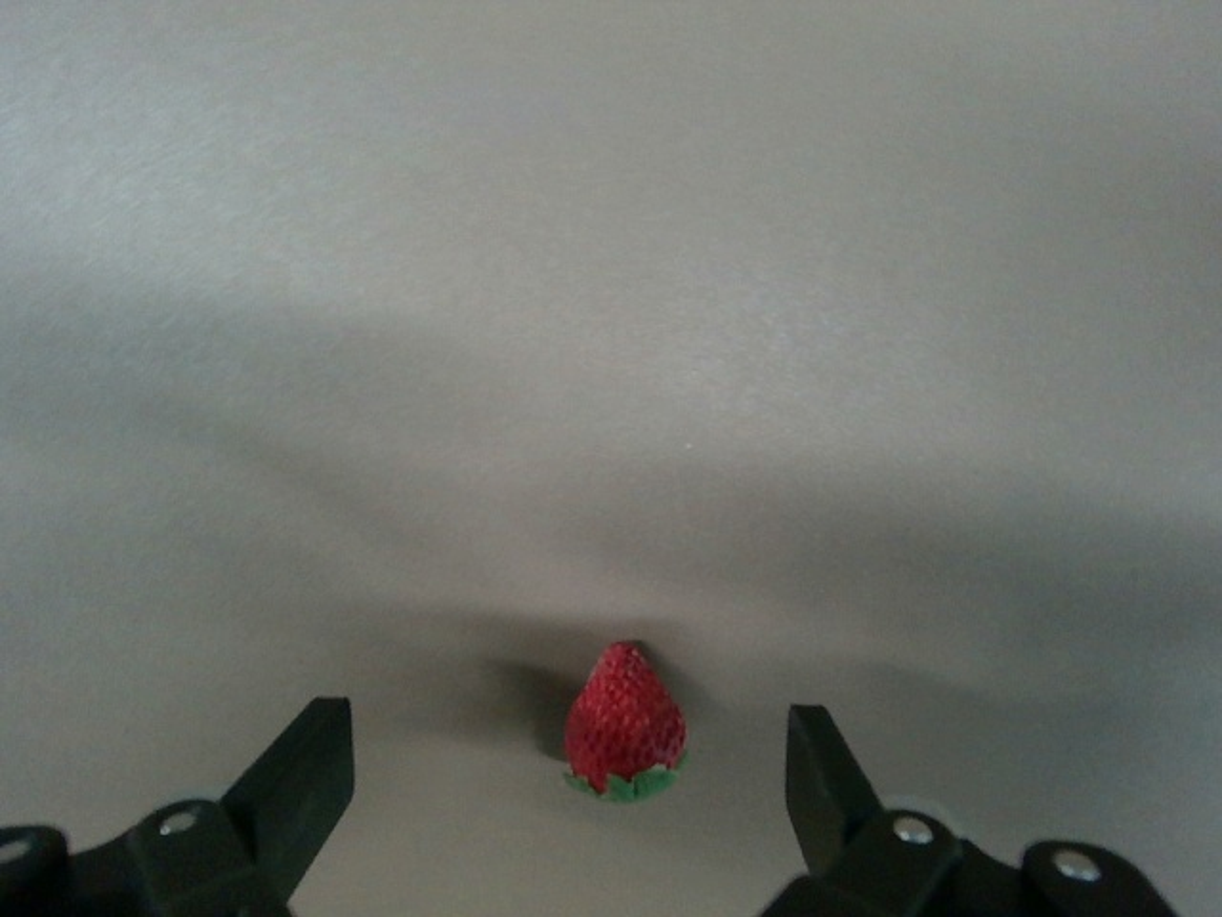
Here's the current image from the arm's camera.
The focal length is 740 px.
The strawberry @ (x=625, y=730) width in inches?
Answer:
My estimate is 1.1 inches.
What is the depth value of the strawberry @ (x=625, y=730) in inches?
Answer:
Roughly 6.9 inches from the viewpoint.
